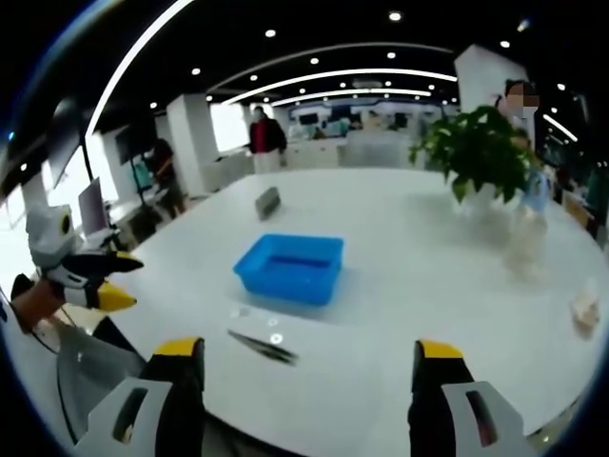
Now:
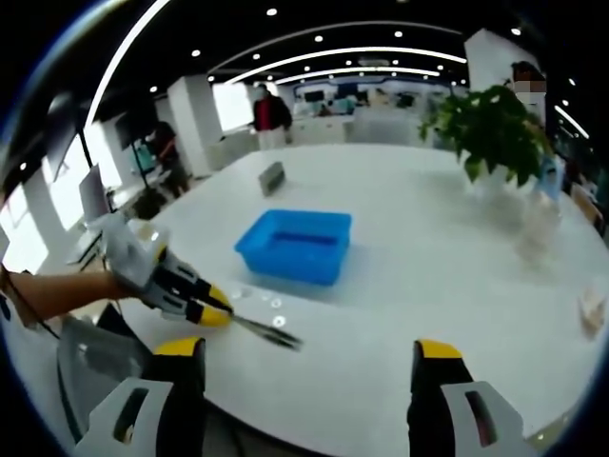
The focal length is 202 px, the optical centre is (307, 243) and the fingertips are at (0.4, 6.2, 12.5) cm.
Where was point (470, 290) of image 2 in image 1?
[459, 304]
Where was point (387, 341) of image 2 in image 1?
[381, 354]
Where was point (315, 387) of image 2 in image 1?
[311, 397]
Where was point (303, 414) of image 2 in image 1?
[299, 423]
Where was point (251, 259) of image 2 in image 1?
[248, 280]
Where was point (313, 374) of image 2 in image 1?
[309, 386]
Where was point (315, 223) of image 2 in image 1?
[309, 247]
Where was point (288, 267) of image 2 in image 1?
[284, 288]
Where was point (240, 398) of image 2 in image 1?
[238, 407]
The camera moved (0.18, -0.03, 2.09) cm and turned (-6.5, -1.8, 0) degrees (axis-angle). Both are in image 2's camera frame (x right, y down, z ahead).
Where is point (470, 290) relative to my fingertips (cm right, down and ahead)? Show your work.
In image 1: (459, 304)
Lens distortion: too large to triangulate
Depth by eye ≈ 22.8 cm
Right of the camera ≈ 25.0 cm
Down from the camera ≈ 7.3 cm
Offset = (right, down, depth) − fingertips = (25.0, 7.3, 22.8) − (0.4, 6.2, 12.5) = (24.6, 1.1, 10.3) cm
Between the fingers? no
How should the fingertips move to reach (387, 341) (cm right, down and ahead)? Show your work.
In image 1: (381, 354)
Lens distortion: too large to triangulate
Depth by eye ≈ 20.9 cm
Right of the camera ≈ 9.7 cm
Down from the camera ≈ 11.8 cm
Offset = (right, down, depth) − fingertips = (9.7, 11.8, 20.9) − (0.4, 6.2, 12.5) = (9.3, 5.6, 8.4) cm
Between the fingers? no
